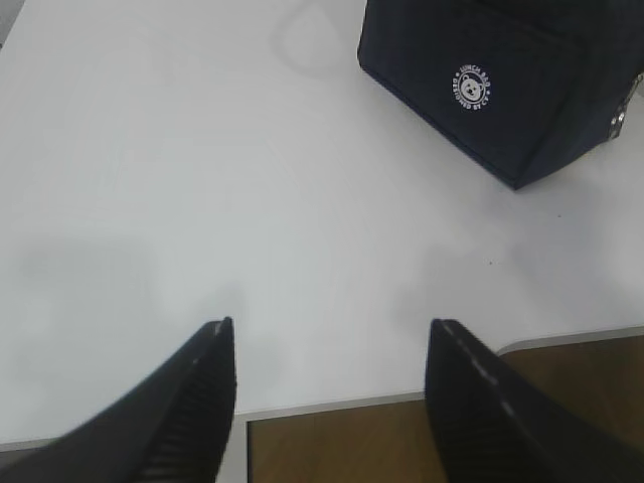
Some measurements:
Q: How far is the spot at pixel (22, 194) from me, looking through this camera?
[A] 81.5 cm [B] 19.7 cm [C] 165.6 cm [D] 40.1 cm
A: D
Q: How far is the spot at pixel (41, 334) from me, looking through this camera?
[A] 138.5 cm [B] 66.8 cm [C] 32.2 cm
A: C
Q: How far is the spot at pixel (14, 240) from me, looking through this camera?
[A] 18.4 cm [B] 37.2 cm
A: B
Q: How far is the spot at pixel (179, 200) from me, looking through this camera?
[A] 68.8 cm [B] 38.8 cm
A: B
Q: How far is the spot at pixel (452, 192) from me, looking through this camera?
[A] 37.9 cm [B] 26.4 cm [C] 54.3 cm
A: A
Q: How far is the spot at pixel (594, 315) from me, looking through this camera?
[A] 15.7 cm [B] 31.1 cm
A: B
